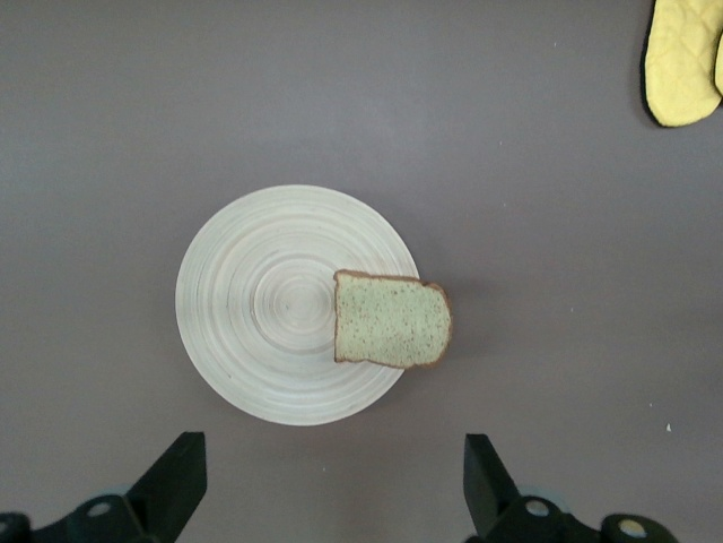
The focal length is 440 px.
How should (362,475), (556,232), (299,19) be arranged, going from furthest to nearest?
(362,475)
(556,232)
(299,19)

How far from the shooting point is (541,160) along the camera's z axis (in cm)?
53.7

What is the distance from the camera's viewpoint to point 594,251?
1.830 ft

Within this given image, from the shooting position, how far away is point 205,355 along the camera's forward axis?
1.780ft

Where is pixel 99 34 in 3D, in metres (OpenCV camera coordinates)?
(-0.308, -0.281, 0.504)

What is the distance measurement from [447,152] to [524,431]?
38.9cm

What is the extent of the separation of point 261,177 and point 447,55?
265mm

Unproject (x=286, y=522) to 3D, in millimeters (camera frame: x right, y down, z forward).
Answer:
(-111, 348, 617)

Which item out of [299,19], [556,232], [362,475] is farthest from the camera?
[362,475]

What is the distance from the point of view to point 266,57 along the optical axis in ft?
1.68

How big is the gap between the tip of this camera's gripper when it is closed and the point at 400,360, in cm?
36.2

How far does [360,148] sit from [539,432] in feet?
1.47

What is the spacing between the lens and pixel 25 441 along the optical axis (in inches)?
23.17

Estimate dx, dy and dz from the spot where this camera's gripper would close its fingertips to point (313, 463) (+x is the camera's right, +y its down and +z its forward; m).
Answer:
(-0.061, 0.195, 0.438)

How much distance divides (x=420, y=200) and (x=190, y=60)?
31.9 centimetres

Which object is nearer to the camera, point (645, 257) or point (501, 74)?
point (501, 74)

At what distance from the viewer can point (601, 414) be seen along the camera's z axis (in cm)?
59.6

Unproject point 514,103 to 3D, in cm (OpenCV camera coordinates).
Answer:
(18.0, -20.8, 52.5)

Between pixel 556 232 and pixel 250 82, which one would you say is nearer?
pixel 250 82

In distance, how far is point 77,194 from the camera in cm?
53.5

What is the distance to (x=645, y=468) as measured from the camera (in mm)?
611

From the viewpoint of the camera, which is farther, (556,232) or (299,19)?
(556,232)

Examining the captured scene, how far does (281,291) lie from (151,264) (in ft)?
0.56

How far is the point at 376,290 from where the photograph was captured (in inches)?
20.33

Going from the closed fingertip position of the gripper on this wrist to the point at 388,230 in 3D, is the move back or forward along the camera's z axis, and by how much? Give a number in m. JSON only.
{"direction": "forward", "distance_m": 0.348}

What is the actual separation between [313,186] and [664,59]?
43.4cm

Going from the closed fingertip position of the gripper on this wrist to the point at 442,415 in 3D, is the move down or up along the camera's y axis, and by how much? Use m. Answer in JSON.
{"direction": "down", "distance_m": 0.127}
